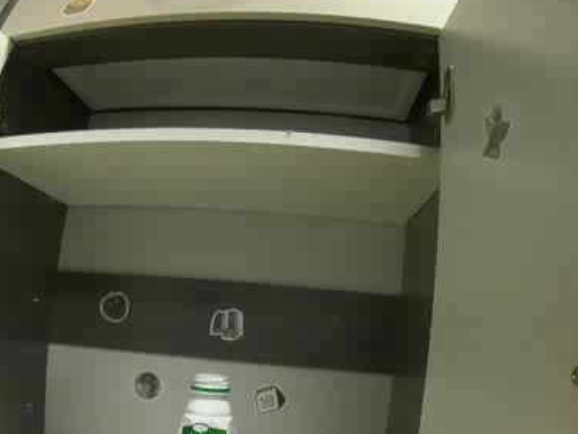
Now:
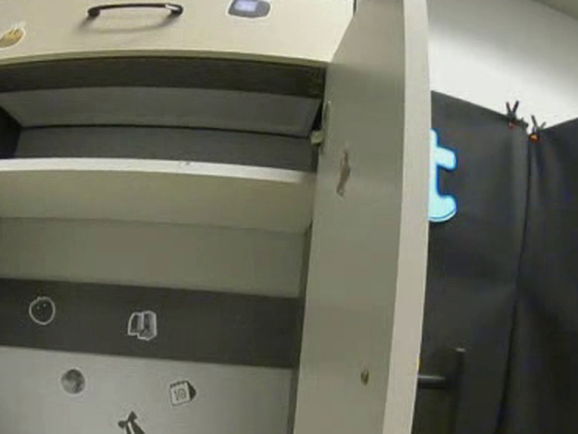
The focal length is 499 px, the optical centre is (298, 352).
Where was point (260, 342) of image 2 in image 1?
[358, 345]
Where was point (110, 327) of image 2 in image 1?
[189, 325]
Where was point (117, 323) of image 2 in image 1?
[198, 322]
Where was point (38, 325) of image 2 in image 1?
[109, 323]
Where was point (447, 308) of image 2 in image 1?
hidden
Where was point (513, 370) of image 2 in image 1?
out of view
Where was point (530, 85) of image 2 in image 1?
out of view
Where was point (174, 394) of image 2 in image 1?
[260, 401]
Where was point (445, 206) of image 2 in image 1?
hidden
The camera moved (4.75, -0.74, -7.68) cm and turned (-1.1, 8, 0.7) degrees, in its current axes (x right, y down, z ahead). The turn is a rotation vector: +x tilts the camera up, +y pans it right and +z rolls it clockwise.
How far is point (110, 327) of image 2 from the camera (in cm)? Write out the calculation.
In image 1: (189, 325)
Lens distortion: too large to triangulate
Depth by eye ≈ 75.4 cm
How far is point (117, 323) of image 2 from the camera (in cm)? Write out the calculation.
In image 1: (198, 322)
Lens distortion: too large to triangulate
Depth by eye ≈ 75.6 cm
